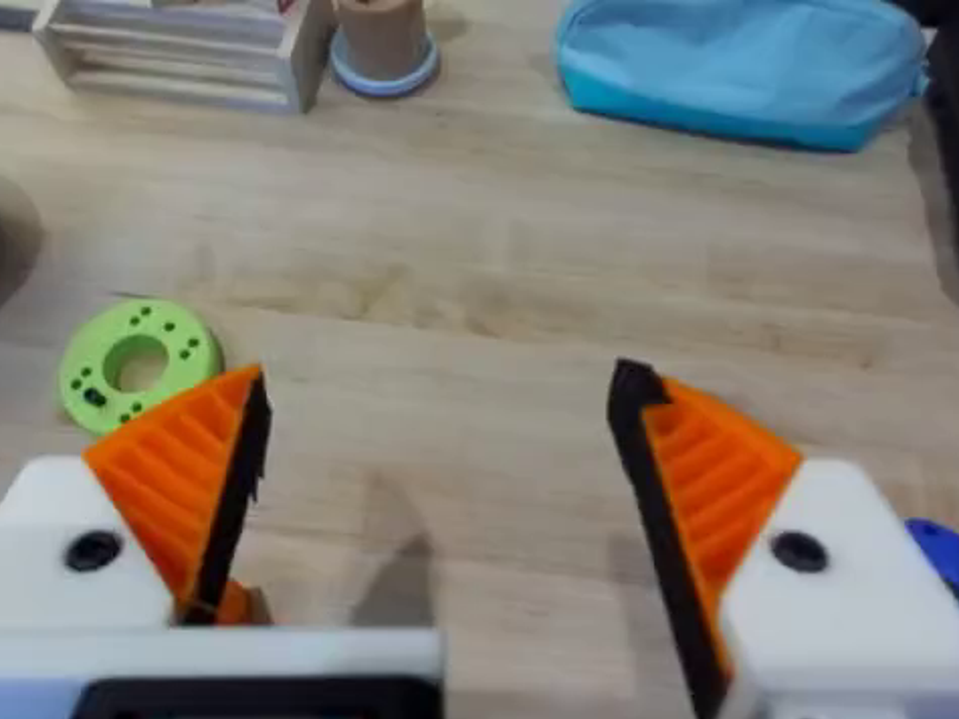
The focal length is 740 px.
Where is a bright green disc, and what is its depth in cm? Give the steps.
Position in the image: (144, 326)
Edges: (61, 397), (199, 321)
Size in pixels = √((199 − 61)² + (397 − 321)²) = 158 px
True size ≈ 8.7 cm
Distance = focal length × true size ÷ size in pixels = 740 × 8.7 ÷ 158 = 40.7 cm
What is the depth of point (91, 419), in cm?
41.4
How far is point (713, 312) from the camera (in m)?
0.462
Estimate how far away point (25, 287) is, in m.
0.474
